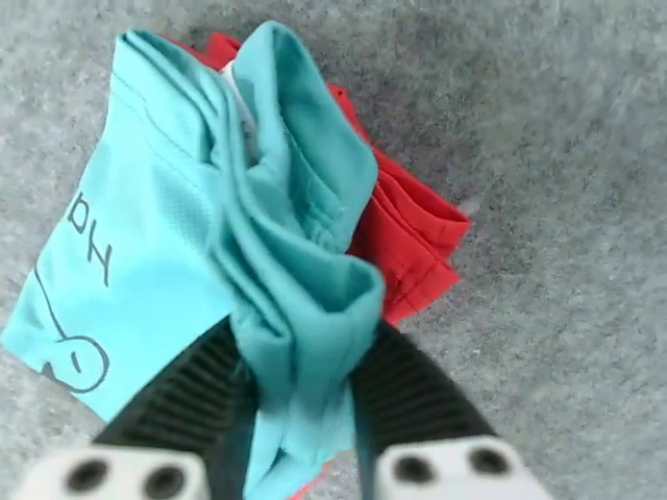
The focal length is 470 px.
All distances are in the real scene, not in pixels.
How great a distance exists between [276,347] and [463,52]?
0.135m

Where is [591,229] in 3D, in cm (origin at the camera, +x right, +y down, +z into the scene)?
(10.4, -0.6, 18.7)

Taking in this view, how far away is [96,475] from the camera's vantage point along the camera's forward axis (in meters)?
0.072

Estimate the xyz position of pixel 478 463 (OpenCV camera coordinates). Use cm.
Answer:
(2.4, 3.5, 7.6)

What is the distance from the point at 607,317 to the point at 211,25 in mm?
198

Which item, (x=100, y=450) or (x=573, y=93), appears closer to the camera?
(x=100, y=450)

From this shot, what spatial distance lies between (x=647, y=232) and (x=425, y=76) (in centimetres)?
10.6

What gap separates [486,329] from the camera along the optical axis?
0.666 feet

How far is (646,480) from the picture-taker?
0.211 m

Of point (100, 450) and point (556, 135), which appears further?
point (556, 135)

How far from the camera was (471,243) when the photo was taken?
0.195 metres

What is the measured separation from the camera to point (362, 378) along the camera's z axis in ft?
0.332

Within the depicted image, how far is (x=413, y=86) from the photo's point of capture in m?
0.184

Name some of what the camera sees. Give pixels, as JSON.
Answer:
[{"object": "teal shirt", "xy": [146, 251]}]

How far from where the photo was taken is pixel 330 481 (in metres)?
0.232

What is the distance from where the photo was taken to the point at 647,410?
202 millimetres

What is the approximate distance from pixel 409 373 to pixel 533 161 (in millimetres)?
121

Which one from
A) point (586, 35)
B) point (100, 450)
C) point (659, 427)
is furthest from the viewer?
point (659, 427)
